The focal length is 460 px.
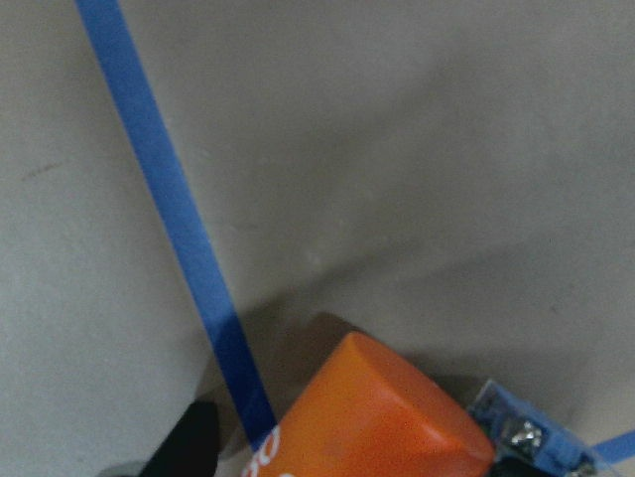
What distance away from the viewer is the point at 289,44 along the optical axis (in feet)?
0.40

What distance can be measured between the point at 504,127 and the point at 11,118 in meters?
0.13

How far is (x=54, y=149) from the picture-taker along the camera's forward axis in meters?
0.12

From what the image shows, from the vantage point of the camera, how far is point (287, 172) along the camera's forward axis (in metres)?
0.13

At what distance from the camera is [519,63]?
12.8 cm

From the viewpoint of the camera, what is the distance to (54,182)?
0.394 feet

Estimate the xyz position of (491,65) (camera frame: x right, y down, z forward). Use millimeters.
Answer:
(47, -48, 127)

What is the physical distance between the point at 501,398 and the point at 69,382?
0.420 feet

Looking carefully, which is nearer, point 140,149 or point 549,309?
point 140,149

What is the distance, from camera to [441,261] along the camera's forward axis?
0.14m

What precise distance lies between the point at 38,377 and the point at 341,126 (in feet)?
0.36

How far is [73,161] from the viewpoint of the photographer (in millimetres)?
120

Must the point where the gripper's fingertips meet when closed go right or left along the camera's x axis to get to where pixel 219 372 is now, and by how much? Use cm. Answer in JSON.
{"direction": "left", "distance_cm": 4.2}

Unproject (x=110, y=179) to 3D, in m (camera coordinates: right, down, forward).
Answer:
(-0.056, -0.015, 0.121)

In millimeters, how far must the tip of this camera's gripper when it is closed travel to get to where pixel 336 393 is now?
57

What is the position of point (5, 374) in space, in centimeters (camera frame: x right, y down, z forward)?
(-8.8, 3.8, 12.8)

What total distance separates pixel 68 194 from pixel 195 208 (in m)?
0.03

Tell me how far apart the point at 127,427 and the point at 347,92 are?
115mm

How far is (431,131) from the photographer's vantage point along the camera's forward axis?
0.13 metres

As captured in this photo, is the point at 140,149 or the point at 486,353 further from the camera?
the point at 486,353

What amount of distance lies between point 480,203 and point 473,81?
0.112 ft

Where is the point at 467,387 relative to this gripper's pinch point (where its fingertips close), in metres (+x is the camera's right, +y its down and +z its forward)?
(0.034, -0.012, -0.016)

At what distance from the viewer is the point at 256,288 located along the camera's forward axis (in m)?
0.13
